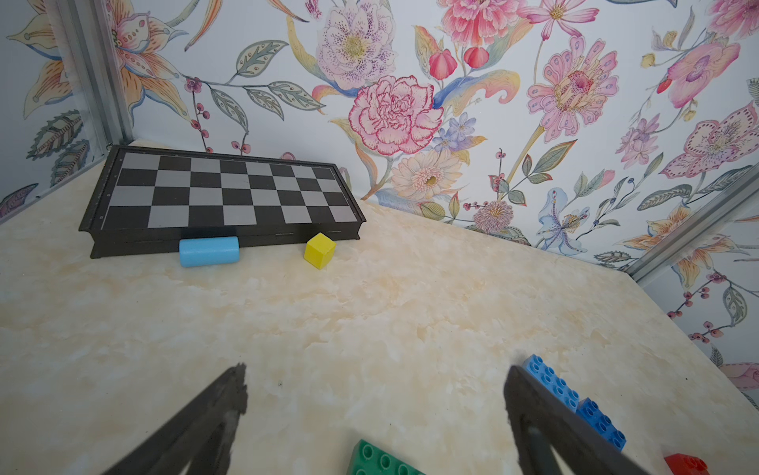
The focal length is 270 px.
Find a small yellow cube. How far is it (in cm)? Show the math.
Location: (319, 251)
Edge pixels: (310, 263), (328, 238)
Size in the image = √((328 - 310)² + (263 - 238)²) = 31 px
Real size ≈ 4.0 cm
Depth = focal length · real size / size in the image = 270 · 4.0 / 31 = 34.8 cm
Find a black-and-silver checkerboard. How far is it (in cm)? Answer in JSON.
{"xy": [229, 192], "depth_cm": 35.7}
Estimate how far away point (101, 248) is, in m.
0.273
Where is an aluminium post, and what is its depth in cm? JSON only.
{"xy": [98, 69], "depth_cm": 37.9}
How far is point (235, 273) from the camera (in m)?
0.316
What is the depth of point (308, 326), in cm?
29.8
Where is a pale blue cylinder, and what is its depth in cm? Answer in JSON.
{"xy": [208, 251], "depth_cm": 29.7}
